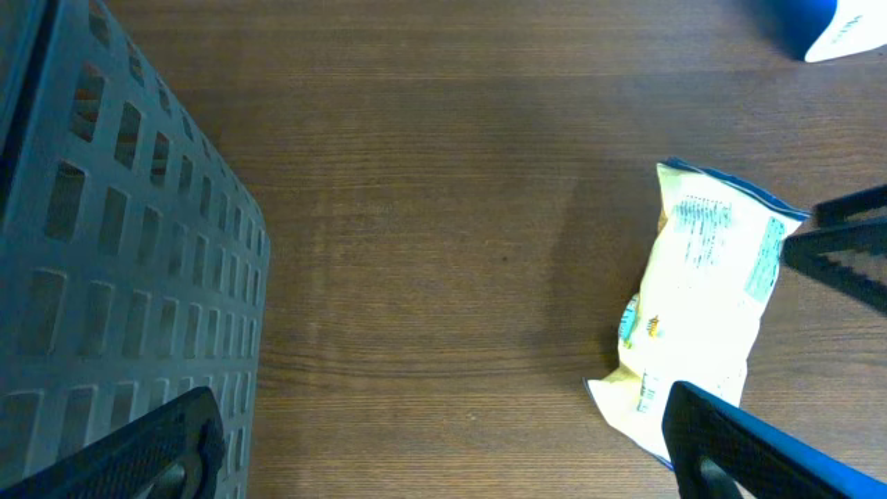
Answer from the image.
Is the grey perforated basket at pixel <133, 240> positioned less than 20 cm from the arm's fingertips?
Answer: Yes.
